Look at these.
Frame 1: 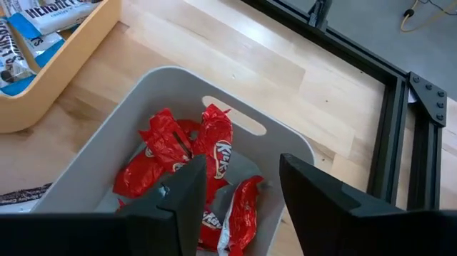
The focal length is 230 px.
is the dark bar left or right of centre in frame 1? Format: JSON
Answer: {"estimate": "right"}
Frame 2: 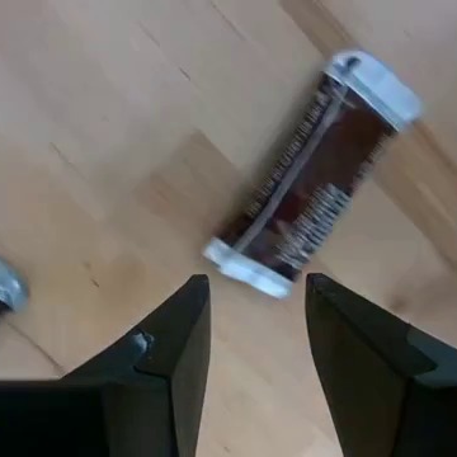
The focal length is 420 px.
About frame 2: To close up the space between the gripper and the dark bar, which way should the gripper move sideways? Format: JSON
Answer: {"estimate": "right"}
